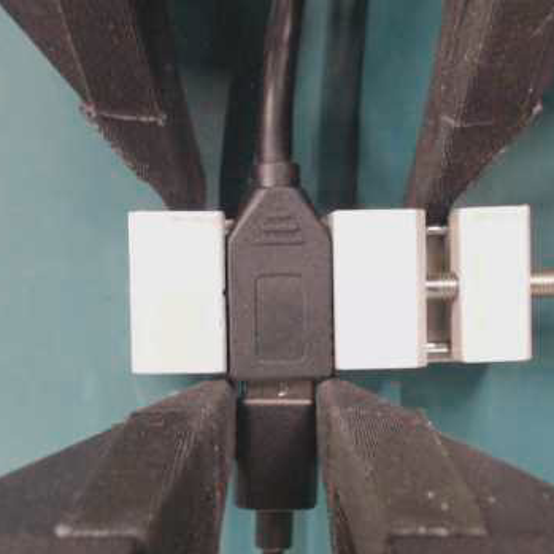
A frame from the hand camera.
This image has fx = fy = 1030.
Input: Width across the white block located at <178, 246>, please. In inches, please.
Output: 0.5 in.
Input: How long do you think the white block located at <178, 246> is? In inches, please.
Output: 0.9 in.
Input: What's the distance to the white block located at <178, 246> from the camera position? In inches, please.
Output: 5.5 in.
